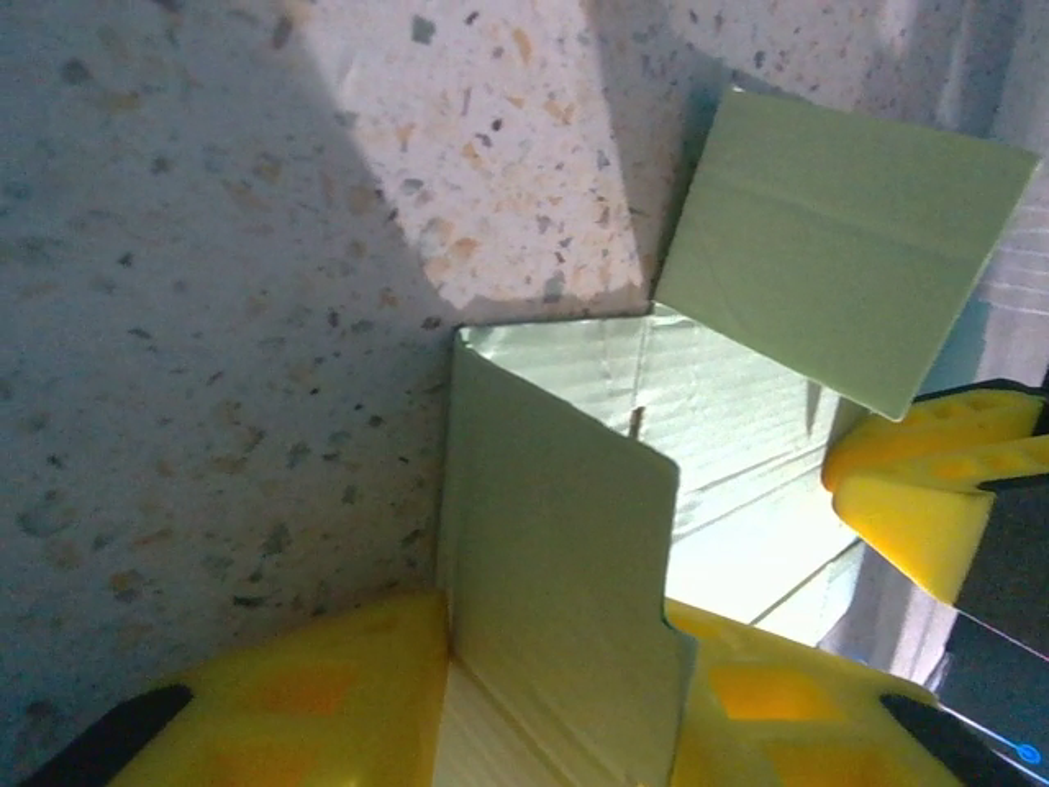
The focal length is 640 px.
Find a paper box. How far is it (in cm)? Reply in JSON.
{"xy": [628, 450], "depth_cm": 6.2}
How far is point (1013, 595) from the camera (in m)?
0.165
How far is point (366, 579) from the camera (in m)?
0.087
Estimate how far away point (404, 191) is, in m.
0.074
